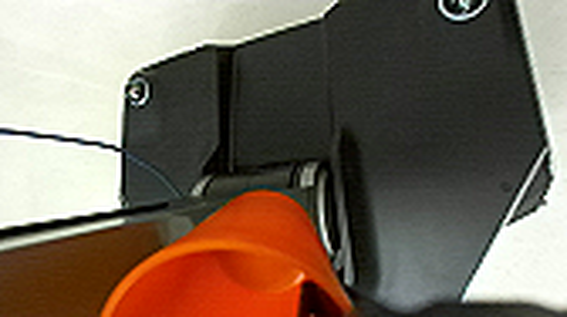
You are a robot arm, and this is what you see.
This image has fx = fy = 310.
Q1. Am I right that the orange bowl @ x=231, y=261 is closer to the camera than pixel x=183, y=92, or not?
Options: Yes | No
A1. Yes

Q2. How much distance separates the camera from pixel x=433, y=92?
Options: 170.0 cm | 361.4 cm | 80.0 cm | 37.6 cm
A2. 37.6 cm

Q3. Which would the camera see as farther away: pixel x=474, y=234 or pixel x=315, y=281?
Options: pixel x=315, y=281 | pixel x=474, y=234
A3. pixel x=474, y=234

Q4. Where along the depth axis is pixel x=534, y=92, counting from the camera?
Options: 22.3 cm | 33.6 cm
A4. 33.6 cm

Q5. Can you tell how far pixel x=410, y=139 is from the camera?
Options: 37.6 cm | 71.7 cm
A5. 37.6 cm

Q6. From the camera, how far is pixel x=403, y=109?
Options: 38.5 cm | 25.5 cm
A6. 38.5 cm

